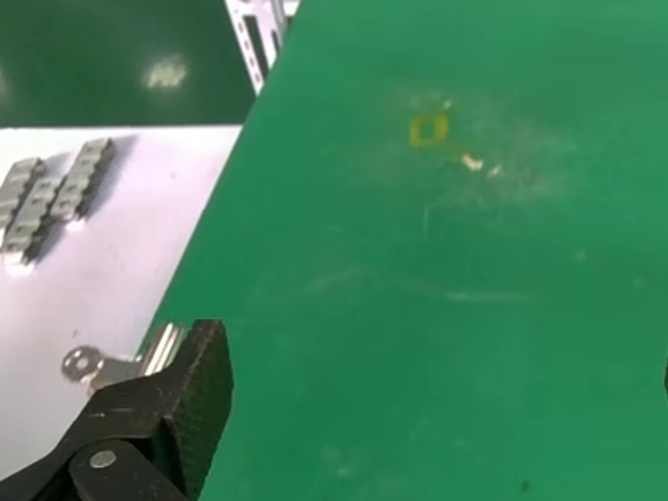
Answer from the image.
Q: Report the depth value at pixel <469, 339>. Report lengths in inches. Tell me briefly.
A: The range from the camera to pixel <469, 339> is 16.7 in.
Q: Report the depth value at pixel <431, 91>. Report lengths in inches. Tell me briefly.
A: The range from the camera to pixel <431, 91> is 23.6 in.
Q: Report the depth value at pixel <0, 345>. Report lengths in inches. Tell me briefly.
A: The range from the camera to pixel <0, 345> is 24.0 in.
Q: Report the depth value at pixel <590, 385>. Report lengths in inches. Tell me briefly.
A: The range from the camera to pixel <590, 385> is 15.2 in.
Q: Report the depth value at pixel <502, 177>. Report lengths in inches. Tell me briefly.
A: The range from the camera to pixel <502, 177> is 20.2 in.
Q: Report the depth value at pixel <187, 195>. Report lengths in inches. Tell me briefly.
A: The range from the camera to pixel <187, 195> is 28.9 in.
